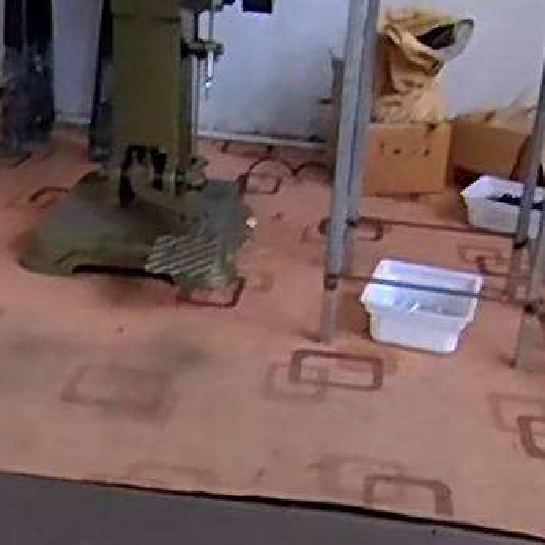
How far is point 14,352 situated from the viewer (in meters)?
1.75

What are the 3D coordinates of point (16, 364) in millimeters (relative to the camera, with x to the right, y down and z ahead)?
(-474, 171, 1699)

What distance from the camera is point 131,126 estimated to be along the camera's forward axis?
223.4 centimetres

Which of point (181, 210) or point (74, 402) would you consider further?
point (181, 210)

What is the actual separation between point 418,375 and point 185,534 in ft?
2.41

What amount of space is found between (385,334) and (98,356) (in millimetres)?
567

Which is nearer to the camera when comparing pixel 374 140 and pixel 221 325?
pixel 221 325

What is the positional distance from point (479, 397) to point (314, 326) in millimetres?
392

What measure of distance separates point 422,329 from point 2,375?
31.49 inches

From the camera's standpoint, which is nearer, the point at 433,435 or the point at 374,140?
the point at 433,435

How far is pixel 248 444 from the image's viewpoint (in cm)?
148.9

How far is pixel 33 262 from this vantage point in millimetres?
2114

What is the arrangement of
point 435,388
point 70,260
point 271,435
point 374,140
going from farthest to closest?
point 374,140
point 70,260
point 435,388
point 271,435

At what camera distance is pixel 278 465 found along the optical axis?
4.706 ft

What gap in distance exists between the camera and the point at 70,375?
168.5 centimetres

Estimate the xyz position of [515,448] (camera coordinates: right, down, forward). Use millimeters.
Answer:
(396, 286, 1474)

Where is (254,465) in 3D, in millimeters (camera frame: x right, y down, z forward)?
(-29, 304, 1433)

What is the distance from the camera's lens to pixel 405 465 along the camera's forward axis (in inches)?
56.92

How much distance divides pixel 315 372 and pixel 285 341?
0.436 feet

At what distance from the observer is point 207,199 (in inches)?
92.30

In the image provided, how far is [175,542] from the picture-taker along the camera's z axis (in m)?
1.16

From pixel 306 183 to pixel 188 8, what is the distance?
0.77 m

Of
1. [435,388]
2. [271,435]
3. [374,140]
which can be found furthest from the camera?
[374,140]
